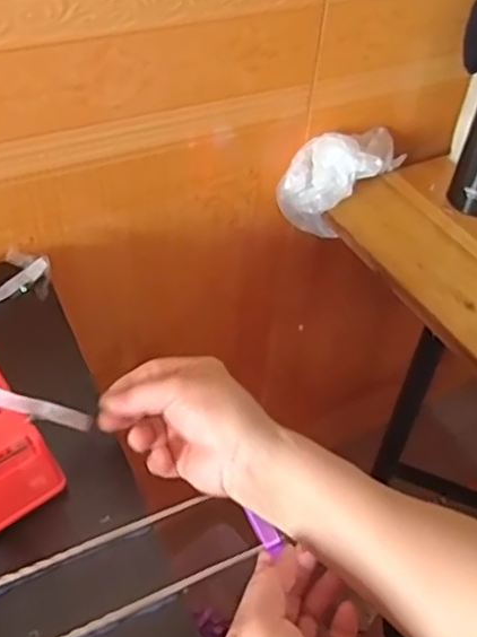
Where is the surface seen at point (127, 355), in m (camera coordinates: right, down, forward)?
(-0.137, 0.044, 0.835)

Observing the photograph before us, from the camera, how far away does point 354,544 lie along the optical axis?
1.341ft

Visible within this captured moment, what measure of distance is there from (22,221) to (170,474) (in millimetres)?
308

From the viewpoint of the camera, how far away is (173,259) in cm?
78.7

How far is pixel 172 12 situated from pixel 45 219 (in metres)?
0.233

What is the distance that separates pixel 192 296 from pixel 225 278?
0.048m

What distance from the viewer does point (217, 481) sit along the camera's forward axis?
1.440 feet

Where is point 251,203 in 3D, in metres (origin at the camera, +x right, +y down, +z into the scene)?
(0.015, -0.136, 0.779)

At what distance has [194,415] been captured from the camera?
432mm

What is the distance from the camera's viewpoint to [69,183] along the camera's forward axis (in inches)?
25.54

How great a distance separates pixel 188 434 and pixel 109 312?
367mm

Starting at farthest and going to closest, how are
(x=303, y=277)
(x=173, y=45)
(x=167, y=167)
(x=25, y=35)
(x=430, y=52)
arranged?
(x=303, y=277) > (x=430, y=52) > (x=167, y=167) > (x=173, y=45) > (x=25, y=35)

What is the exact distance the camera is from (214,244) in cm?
80.3

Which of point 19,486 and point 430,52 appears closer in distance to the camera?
point 19,486

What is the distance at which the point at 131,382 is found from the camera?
1.590 feet

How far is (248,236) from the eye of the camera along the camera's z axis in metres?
0.817

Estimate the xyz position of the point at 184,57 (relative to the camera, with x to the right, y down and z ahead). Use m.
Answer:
(-0.050, -0.244, 0.606)

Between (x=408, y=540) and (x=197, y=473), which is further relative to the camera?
(x=197, y=473)

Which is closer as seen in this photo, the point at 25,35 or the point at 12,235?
the point at 25,35

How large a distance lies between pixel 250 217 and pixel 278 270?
12.2 cm

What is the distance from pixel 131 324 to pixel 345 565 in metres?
0.465

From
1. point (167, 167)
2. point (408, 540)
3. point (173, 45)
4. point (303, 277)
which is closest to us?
point (408, 540)

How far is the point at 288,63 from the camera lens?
0.668 m
